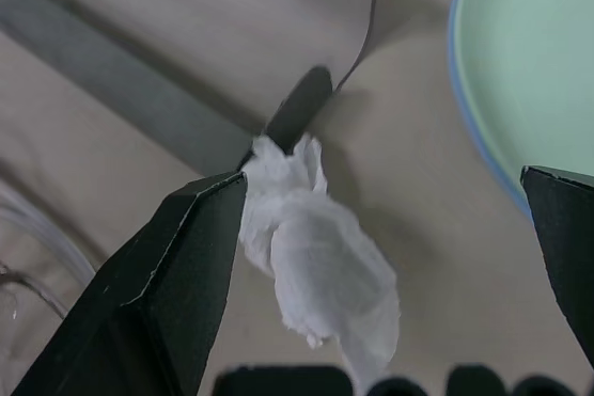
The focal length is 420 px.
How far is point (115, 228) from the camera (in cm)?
14.8
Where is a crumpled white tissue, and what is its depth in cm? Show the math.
Pixel: (322, 257)
Opposite edges: (255, 153), (382, 372)
Size in the image = sqrt((382 - 255)^2 + (372 - 153)^2) = 253 px
Actual size ≈ 7.7 cm
Depth = focal length * actual size / size in the image = 420 * 7.7 / 253 = 12.8 cm
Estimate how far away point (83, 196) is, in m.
0.154
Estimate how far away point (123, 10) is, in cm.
19.5
